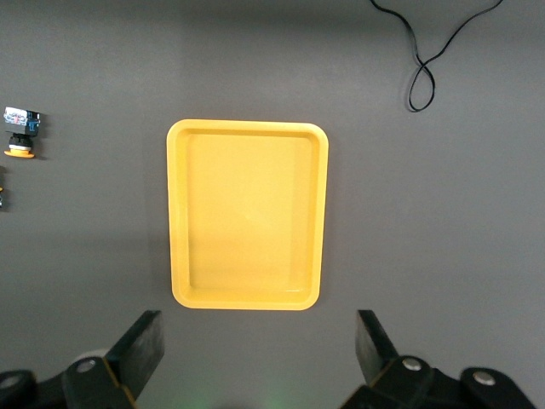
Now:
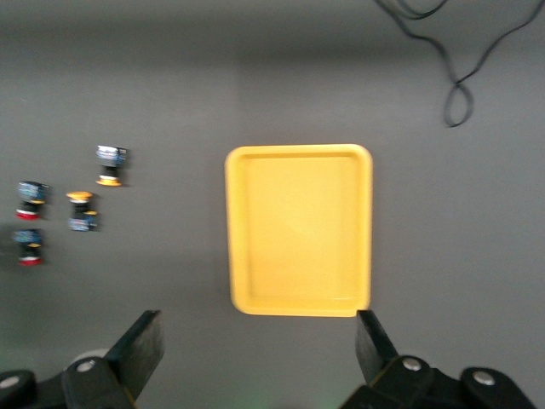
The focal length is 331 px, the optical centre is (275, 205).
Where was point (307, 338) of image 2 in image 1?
[254, 333]
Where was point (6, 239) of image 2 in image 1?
out of view
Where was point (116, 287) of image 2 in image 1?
[31, 278]
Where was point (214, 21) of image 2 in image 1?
out of view
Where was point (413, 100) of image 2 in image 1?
[376, 80]
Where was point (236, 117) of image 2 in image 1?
[179, 84]
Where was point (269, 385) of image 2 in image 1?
[211, 382]
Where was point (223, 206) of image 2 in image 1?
[162, 187]
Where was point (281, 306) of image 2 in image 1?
[226, 299]
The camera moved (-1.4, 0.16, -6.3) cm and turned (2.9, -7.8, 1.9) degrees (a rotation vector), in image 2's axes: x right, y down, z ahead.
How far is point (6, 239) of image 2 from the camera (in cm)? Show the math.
Same point in image 1: out of view, so can't triangulate
Estimated depth ≈ 74.0 cm
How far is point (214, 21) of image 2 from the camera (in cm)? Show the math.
Same point in image 1: out of view, so can't triangulate
Estimated depth ≈ 61.4 cm
